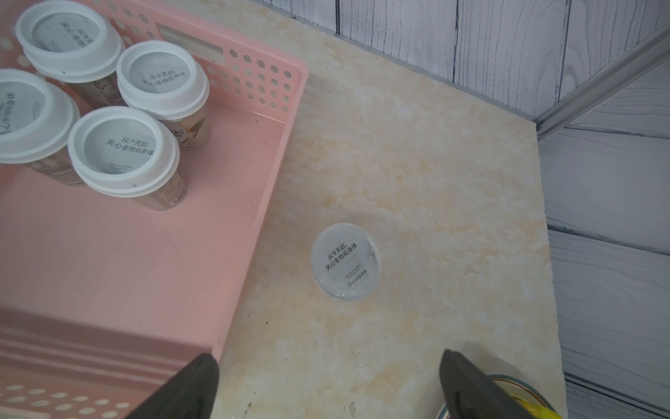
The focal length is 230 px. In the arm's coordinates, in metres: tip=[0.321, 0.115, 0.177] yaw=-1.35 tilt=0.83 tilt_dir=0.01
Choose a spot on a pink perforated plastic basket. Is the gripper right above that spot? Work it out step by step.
Pink perforated plastic basket: pixel (122, 280)
Where the gripper would land: (298, 328)
Gap right in the picture: about -0.168 m
Gap up in the picture: about 0.040 m
Picture right, in the arm's axes = (cos(yaw), sin(yaw)) = (cos(-1.35), sin(-1.35)) = (0.219, -0.976)
Picture up, in the arm's axes = (-sin(yaw), cos(yaw)) = (0.976, 0.219)
Move = gap right * picture right + gap up * picture up = -0.168 * (0.219, -0.976) + 0.040 * (0.976, 0.219) = (0.002, 0.173) m
New position = tip + move = (0.321, 0.115) + (0.002, 0.173) = (0.323, 0.288) m
Length of the move = sqrt(0.002^2 + 0.173^2) = 0.173 m
Lined up (within 0.02 m)? 0.173 >= 0.02, so no
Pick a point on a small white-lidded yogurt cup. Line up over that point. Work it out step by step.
Small white-lidded yogurt cup: pixel (122, 147)
Where the gripper would land: (298, 328)
Gap right in the picture: about -0.154 m
Gap up in the picture: about 0.129 m
Picture right, in the arm's axes = (cos(yaw), sin(yaw)) = (cos(-1.35), sin(-1.35)) = (0.219, -0.976)
Picture up, in the arm's axes = (-sin(yaw), cos(yaw)) = (0.976, 0.219)
Move = gap right * picture right + gap up * picture up = -0.154 * (0.219, -0.976) + 0.129 * (0.976, 0.219) = (0.092, 0.179) m
New position = tip + move = (0.321, 0.115) + (0.092, 0.179) = (0.413, 0.294) m
Length of the move = sqrt(0.092^2 + 0.179^2) = 0.201 m
Already lined up (within 0.02 m)? 0.201 >= 0.02, so no
